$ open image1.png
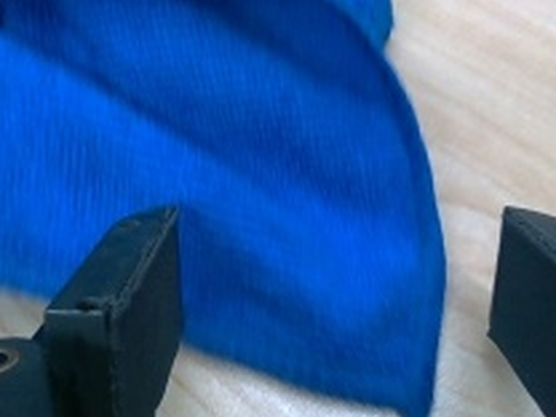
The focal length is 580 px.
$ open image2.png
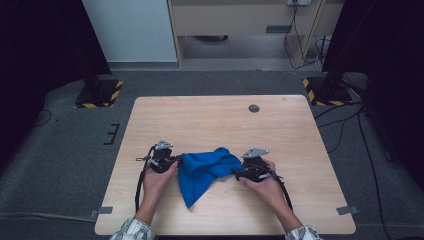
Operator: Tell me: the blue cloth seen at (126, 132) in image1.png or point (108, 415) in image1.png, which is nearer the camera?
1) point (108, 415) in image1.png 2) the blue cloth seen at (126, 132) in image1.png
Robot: 1
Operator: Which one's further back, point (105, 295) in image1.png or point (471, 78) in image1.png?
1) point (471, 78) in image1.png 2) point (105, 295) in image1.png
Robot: 1
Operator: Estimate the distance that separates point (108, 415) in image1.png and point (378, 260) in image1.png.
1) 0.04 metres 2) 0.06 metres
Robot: 2
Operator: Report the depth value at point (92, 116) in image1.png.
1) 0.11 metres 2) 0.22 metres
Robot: 1
